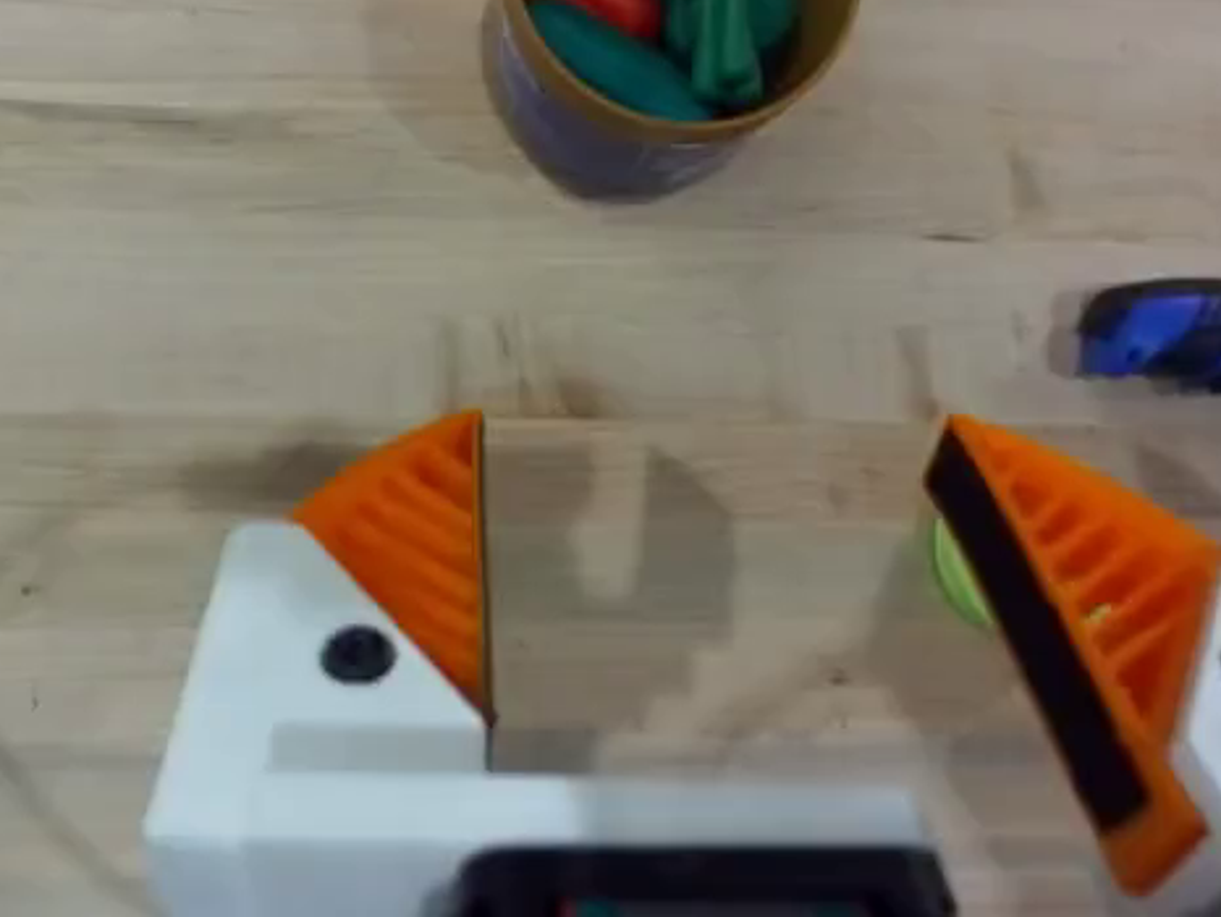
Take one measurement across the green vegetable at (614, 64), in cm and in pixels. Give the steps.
Real span ≈ 7.9 cm
Edges: (533, 22), (712, 115)
Span in pixels = √((712 - 533)² + (115 - 22)²) = 202 px
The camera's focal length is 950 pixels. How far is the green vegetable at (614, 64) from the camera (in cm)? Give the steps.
Depth = focal length · real span / span in pixels = 950 · 7.9 / 202 = 37.2 cm
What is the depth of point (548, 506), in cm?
43.4
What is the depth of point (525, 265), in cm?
43.8
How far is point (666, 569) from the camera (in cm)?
43.9
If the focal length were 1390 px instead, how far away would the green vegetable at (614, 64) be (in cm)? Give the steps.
Depth = focal length · real span / span in pixels = 1390 · 7.9 / 202 = 54.4 cm
